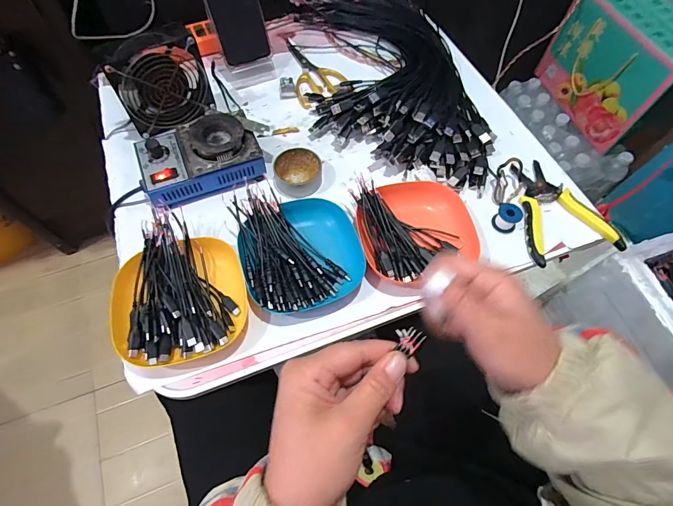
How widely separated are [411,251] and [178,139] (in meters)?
0.335

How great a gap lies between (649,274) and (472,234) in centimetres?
23.8

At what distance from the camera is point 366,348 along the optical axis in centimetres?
24.6

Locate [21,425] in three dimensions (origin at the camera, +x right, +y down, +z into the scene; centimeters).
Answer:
(-67.1, 36.7, 79.7)

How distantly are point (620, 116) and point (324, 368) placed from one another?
38.15 inches

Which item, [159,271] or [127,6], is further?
[127,6]

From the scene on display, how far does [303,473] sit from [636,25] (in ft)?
3.492

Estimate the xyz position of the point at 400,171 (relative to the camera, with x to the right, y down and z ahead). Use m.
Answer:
(0.090, -0.115, 0.530)

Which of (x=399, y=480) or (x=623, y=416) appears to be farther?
(x=399, y=480)

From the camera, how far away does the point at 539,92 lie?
1.024 metres

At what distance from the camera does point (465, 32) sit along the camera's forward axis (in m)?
0.871

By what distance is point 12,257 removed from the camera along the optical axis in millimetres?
1042

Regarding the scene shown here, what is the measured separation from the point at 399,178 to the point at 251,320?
0.274 meters

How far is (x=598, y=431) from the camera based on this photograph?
0.745ft

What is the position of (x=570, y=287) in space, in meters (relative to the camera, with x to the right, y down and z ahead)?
(0.367, 0.053, 0.590)

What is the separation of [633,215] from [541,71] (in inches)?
19.71

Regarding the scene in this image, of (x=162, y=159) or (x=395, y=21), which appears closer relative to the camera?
(x=162, y=159)

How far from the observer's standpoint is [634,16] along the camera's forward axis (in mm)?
811

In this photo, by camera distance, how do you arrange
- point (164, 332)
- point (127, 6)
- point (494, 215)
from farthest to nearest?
point (127, 6) → point (494, 215) → point (164, 332)

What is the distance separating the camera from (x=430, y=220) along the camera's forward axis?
18.84 inches

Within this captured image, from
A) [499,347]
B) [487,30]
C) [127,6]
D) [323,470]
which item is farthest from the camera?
[487,30]

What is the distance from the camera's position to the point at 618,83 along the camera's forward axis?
2.739 feet

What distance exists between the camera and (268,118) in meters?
0.575
